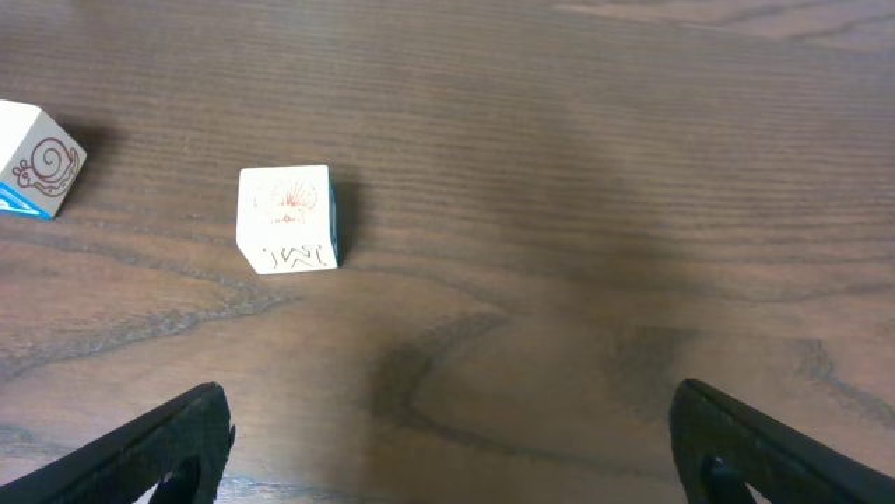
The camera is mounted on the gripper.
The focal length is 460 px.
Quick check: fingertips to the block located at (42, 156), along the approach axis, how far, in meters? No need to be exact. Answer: About 0.09 meters.
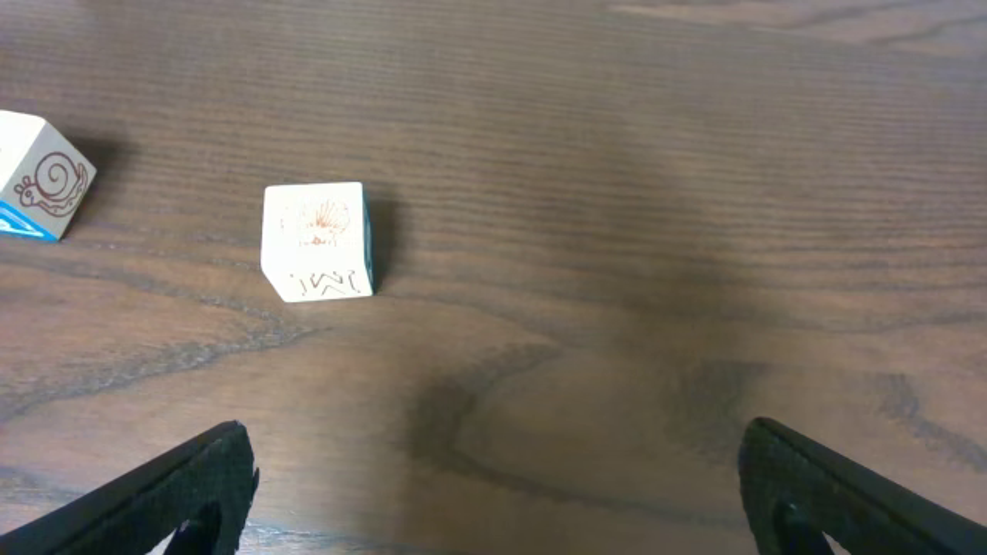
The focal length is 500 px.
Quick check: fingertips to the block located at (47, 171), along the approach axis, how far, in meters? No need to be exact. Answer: About 0.09 meters.
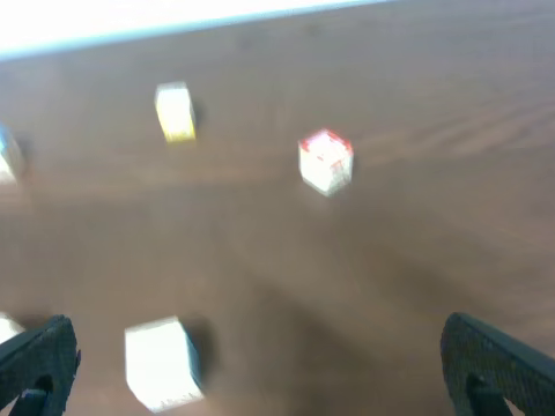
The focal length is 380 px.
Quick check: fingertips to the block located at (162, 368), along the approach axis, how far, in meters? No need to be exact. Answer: About 0.07 meters.
